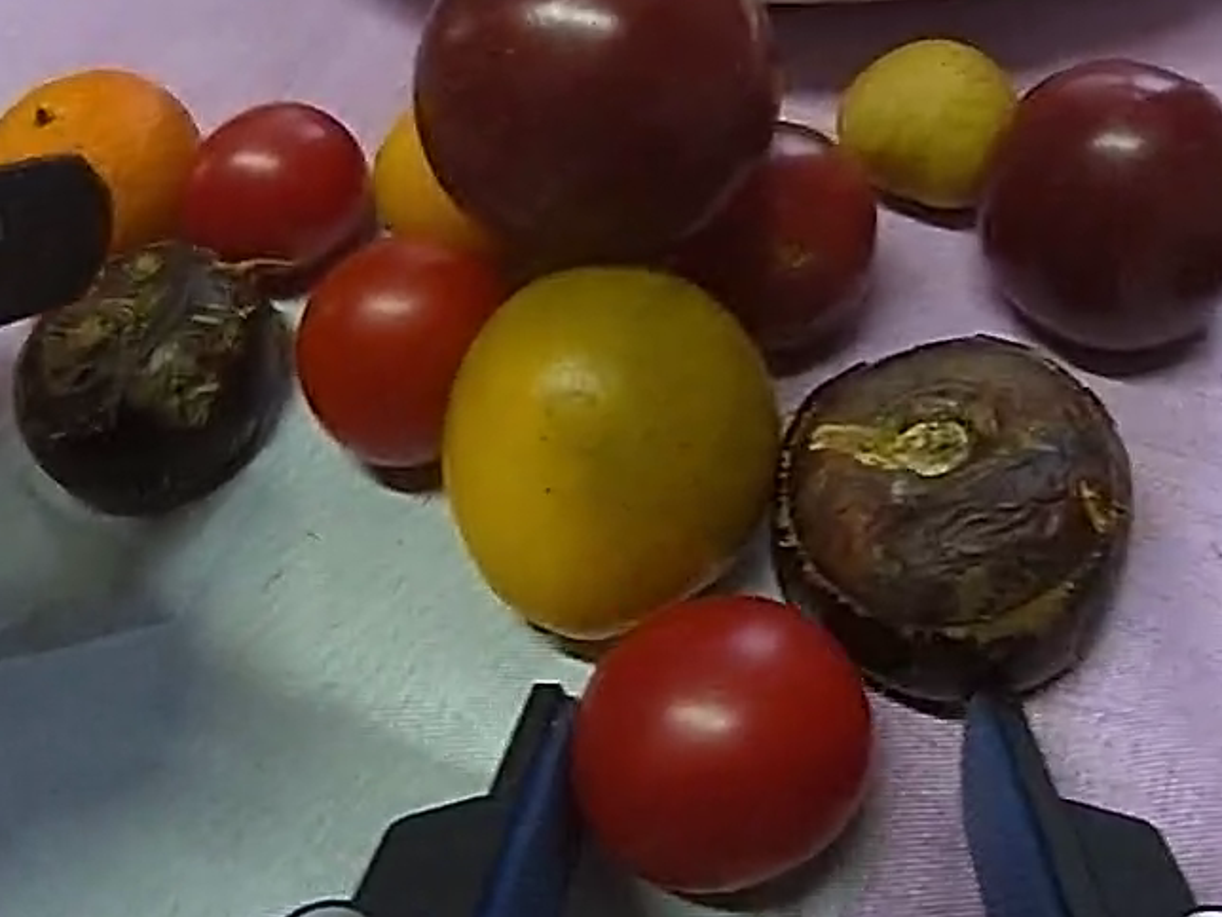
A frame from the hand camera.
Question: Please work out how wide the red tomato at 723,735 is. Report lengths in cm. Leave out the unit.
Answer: 2.9

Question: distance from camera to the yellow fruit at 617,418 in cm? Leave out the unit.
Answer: 11.8

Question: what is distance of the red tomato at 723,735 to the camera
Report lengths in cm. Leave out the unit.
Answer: 10.4

